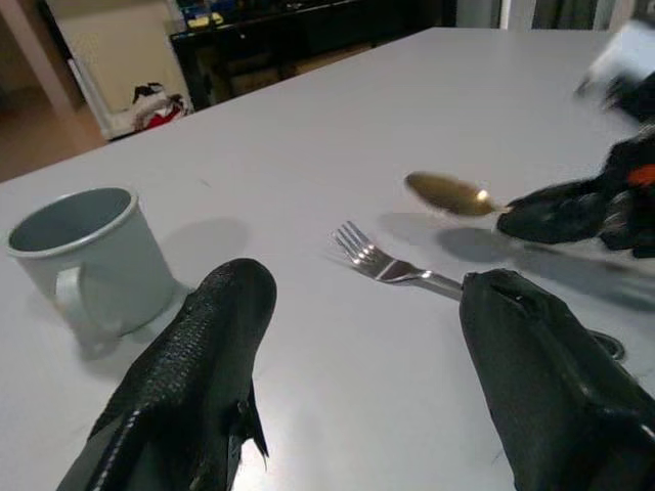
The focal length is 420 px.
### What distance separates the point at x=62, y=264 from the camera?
Approximately 235 millimeters

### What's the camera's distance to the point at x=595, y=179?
Approximately 240 millimeters

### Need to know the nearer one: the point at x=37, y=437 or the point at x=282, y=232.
The point at x=37, y=437

